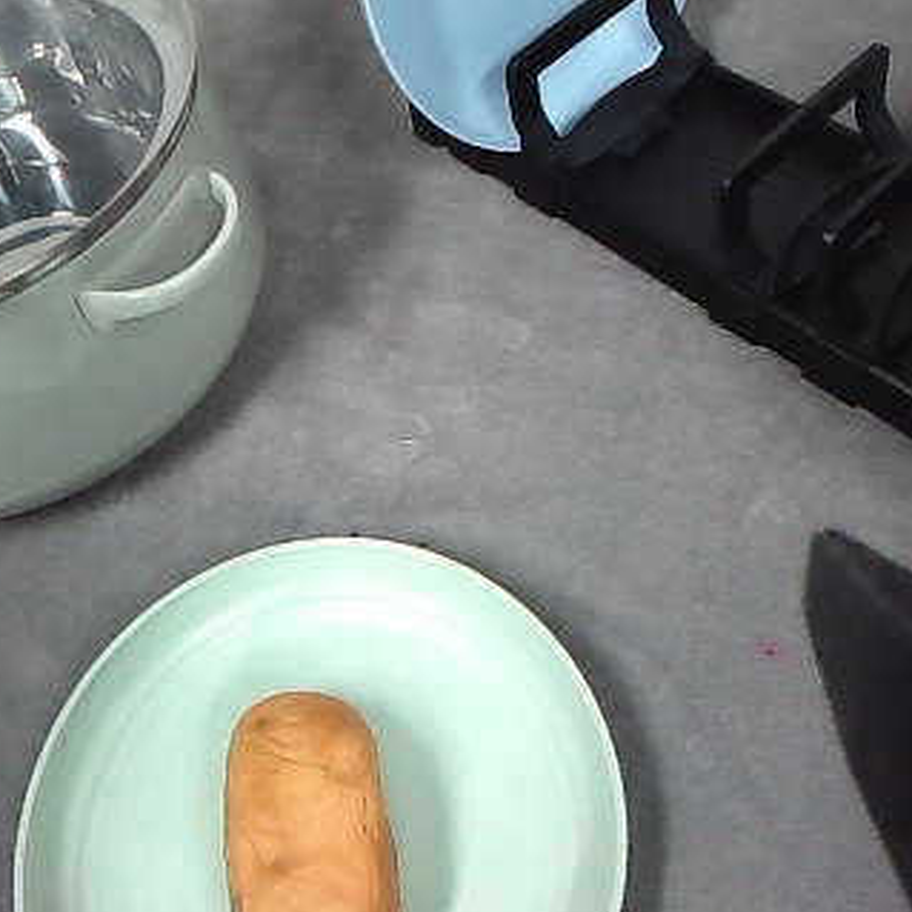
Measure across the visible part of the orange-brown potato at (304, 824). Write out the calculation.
Actual span ≈ 5.1 cm
Opposite edges: (224, 824), (390, 824)
Apparent span = 390 − 224 = 166 px
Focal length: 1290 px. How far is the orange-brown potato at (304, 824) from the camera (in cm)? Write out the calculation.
Depth = focal length × actual span / apparent span = 1290 × 5.1 / 166 = 39.6 cm
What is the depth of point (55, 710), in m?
0.49
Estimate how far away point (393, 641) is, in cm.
47.4
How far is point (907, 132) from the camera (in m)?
0.61
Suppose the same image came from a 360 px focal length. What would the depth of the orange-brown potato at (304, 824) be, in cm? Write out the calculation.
Depth = focal length × actual span / apparent span = 360 × 5.1 / 166 = 11.1 cm
